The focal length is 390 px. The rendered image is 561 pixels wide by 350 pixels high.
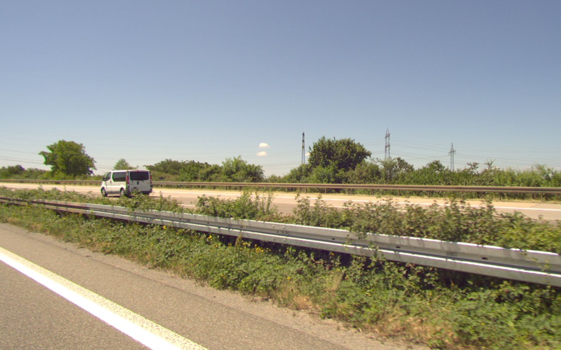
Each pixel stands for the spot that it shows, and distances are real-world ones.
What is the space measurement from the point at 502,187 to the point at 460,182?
441 cm

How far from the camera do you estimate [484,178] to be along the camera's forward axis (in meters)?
23.5

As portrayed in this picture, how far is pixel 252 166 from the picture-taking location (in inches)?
1555

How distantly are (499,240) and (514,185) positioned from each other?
21.0m

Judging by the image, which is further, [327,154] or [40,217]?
[327,154]

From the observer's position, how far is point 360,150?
105ft

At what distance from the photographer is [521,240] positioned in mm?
3625

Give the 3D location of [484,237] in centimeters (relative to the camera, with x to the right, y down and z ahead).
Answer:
(222, 66, 408)

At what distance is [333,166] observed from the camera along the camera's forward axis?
102ft

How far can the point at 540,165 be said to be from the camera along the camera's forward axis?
21648 mm

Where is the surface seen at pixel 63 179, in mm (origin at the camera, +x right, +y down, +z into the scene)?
(-38658, 683, 72001)

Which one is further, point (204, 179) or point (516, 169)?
point (204, 179)

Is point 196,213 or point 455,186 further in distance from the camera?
point 455,186

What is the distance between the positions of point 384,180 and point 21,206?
855 inches

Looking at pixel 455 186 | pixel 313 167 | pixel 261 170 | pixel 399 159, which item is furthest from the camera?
pixel 261 170

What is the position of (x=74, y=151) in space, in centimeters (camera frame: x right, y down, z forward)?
(-3671, -417, 7193)

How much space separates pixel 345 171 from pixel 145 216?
78.6ft

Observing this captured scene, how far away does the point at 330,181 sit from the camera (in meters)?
30.6

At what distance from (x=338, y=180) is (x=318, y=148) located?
10.5ft

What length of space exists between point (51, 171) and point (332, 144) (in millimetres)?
65952

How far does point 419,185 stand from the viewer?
2602 cm

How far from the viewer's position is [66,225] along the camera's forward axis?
39.0 ft

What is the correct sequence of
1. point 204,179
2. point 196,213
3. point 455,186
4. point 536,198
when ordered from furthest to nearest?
point 204,179, point 455,186, point 536,198, point 196,213
